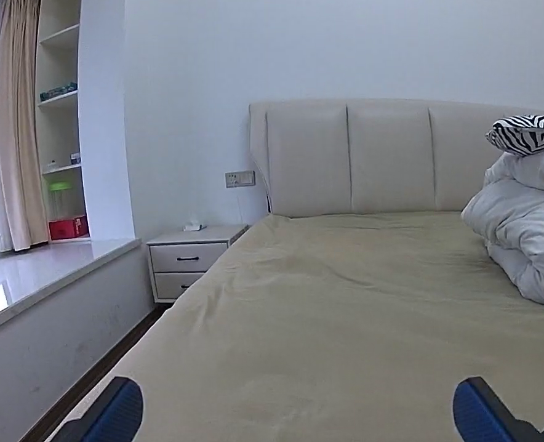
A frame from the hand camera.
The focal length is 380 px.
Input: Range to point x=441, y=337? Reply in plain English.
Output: I'd say 0.60 metres.
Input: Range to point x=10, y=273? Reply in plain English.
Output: I'd say 1.50 metres.
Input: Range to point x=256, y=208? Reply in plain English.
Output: I'd say 2.21 metres.
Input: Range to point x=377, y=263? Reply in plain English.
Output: I'd say 1.07 metres.
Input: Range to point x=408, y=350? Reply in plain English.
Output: I'd say 0.58 metres.
